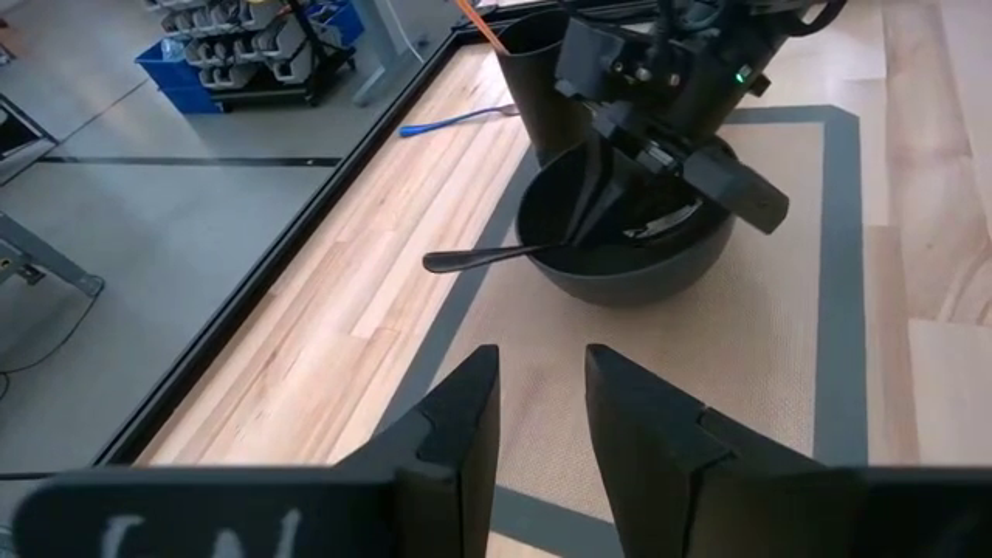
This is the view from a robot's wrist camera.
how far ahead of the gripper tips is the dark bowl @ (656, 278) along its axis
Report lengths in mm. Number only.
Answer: 180
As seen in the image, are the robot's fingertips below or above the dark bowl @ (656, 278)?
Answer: below
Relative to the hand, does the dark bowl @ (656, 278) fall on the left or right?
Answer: right
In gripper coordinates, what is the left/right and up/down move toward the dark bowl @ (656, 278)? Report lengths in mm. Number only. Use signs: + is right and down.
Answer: (80, 41)
